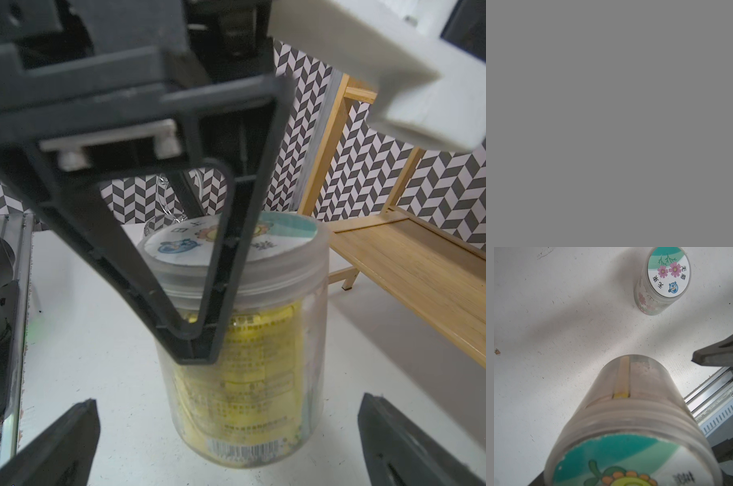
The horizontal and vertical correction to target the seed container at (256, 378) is 1.5 centimeters right and 0.7 centimeters up.
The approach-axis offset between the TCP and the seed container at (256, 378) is 0.6 centimeters.
